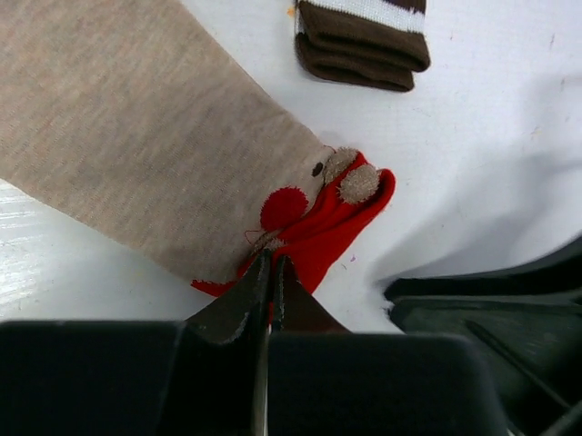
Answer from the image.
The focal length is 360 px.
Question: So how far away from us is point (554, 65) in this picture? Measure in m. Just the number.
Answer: 0.262

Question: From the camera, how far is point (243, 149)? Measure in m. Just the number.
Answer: 0.139

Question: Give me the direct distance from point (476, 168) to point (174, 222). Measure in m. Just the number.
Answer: 0.201

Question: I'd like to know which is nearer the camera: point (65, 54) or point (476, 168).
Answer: point (65, 54)

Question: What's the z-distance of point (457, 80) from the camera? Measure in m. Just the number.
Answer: 0.211

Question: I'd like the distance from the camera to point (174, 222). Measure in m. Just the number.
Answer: 0.131

